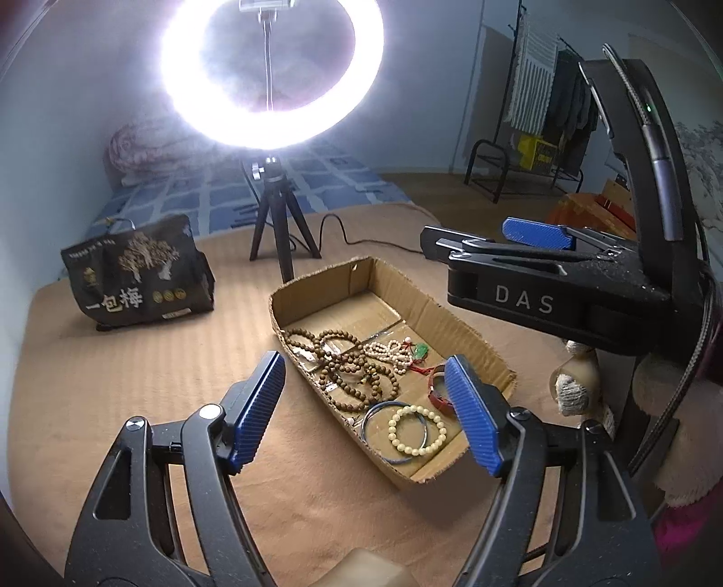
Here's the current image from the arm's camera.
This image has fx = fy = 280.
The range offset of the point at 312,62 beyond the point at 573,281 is 6.8 inches.
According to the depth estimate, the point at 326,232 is 21.2 inches from the camera.
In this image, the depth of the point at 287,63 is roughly 9.2 inches.
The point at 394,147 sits 66.9 inches from the camera.
